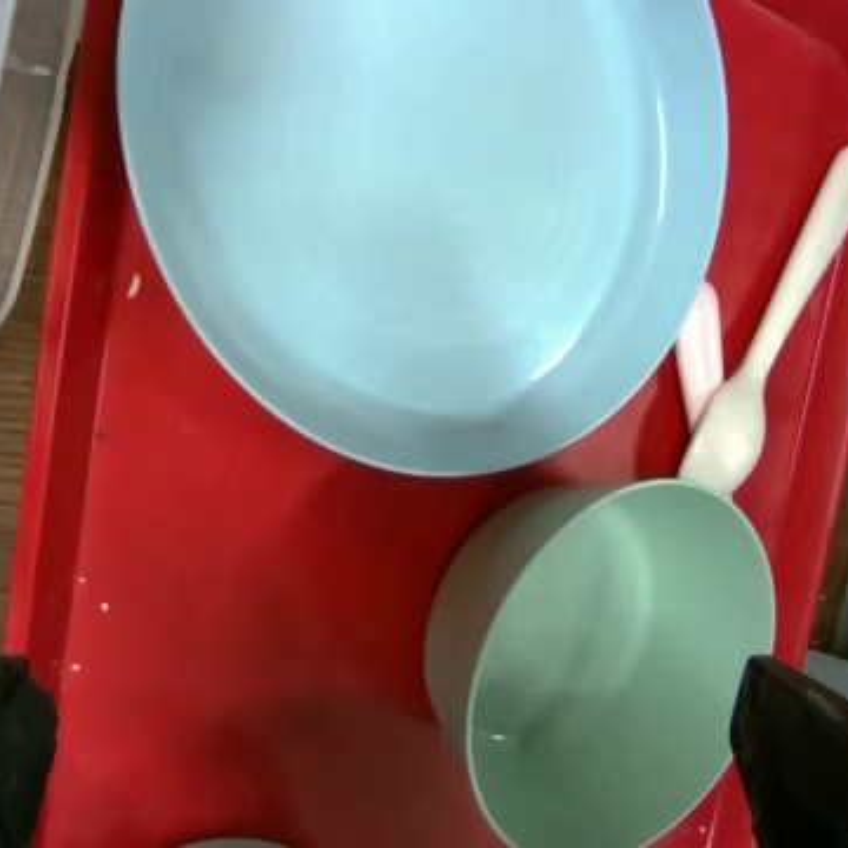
I need the distance between the fingertips and the red tray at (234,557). Measure in centimeters. -> About 12.4 cm straight-line.
Along the approach direction, how far must the gripper still advance to reach the pale blue plate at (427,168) (centimeters)? -> 15.7 cm.
Does the spoon at (726,446) appear on the right-hand side relative to the gripper? Write 1 for yes and 0 for no. -> 1
how far forward must the claw go to be level with the spoon at (726,446)
Measure in centimeters. -> Still 17.1 cm.
Move the end effector until it points at the pale blue plate — how far in each direction, sideways and vertical (centimeters)? -> You'd go 1.0 cm right and 4.2 cm up.
